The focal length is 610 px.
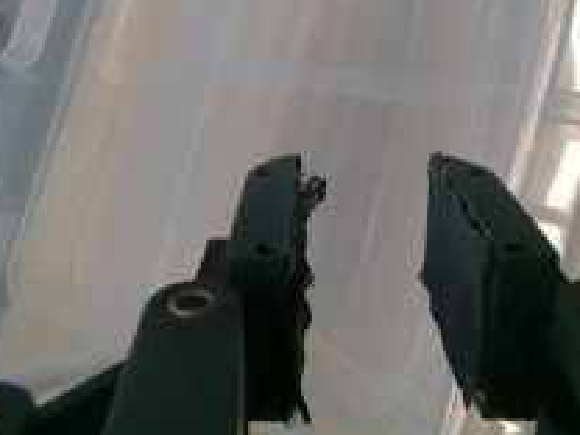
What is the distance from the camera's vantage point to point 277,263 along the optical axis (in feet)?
0.257

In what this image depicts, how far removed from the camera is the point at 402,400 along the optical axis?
30.6cm

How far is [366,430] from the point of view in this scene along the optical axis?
31.6 centimetres

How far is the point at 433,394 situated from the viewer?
29.7 centimetres

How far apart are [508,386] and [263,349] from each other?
33 mm

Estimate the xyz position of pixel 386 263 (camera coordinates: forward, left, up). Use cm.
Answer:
(32.1, -5.1, -2.4)

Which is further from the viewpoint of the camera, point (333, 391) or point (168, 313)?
point (333, 391)

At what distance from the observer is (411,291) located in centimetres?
31.1

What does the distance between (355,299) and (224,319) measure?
26.5 cm

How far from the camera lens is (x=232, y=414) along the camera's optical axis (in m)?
0.057

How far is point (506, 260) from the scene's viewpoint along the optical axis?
0.248 ft

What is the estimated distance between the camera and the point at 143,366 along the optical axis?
63mm

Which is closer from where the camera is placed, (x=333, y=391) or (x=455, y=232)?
(x=455, y=232)

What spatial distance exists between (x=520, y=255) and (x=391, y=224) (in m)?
0.247

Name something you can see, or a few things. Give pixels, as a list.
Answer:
- box wall (341,18)

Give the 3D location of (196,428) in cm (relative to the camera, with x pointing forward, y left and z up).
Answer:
(5.5, 0.8, -1.8)

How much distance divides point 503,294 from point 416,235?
0.239 m
